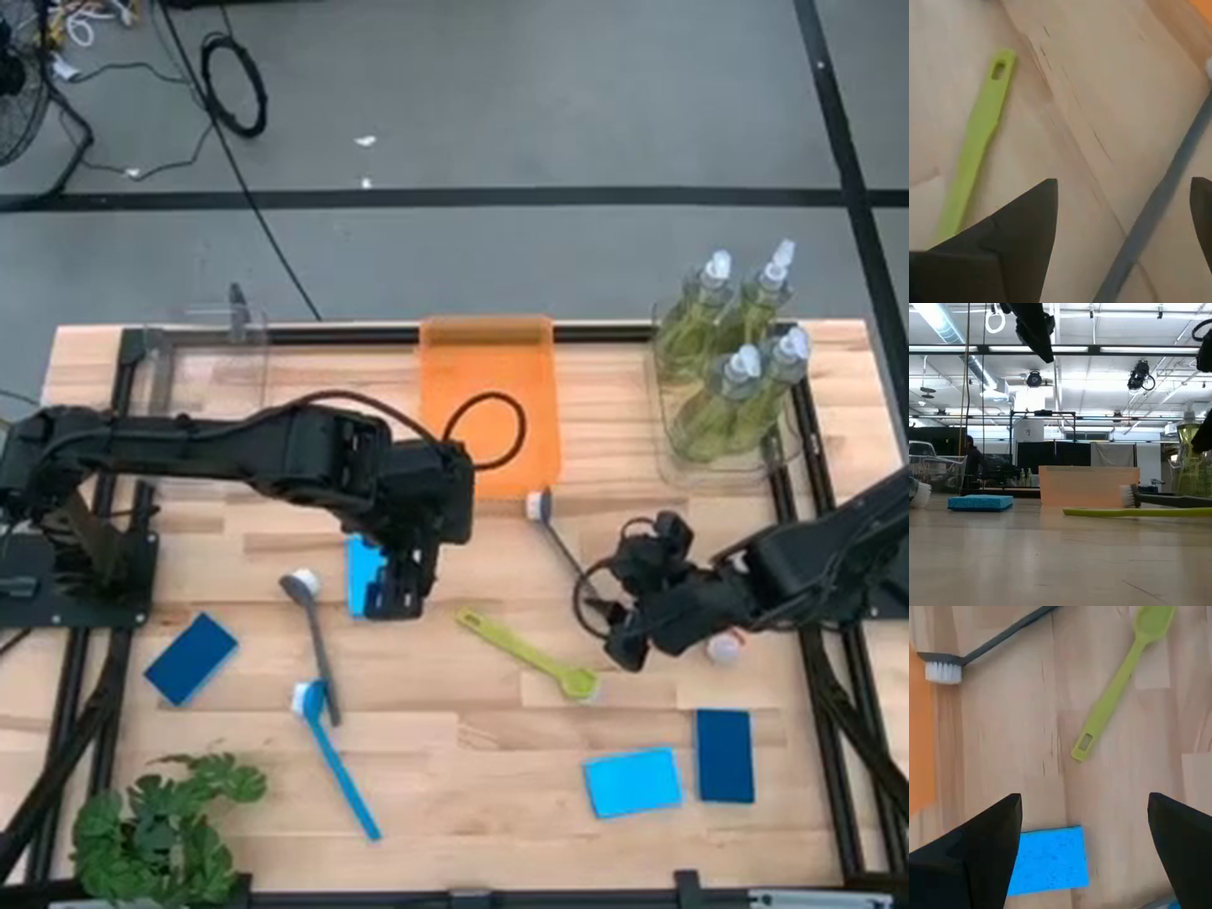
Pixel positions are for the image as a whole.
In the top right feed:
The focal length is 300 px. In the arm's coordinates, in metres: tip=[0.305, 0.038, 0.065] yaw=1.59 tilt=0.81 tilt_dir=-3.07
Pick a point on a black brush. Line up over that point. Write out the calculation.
Black brush: pixel (1192, 146)
Where the gripper would land: (1123, 227)
Gap right in the picture ≈ 0.048 m
Gap up in the picture ≈ 0.052 m
Picture right, in the arm's axes = (cos(yaw), sin(yaw)) = (cos(1.59), sin(1.59)) = (-0.019, 1.000)
Picture up, in the arm's axes = (-sin(yaw), cos(yaw)) = (-1.000, -0.019)
Move = gap right × picture right + gap up × picture up = 0.048 × (-0.019, 1.000) + 0.052 × (-1.000, -0.019) = (-0.053, 0.047) m
Target = tip + move = (0.305, 0.038) + (-0.053, 0.047) = (0.252, 0.085) m
Length of the move = √((-0.053)² + 0.047²) = 0.071 m
Lined up already (within 0.02 m)? 0.071 ≥ 0.02, so no
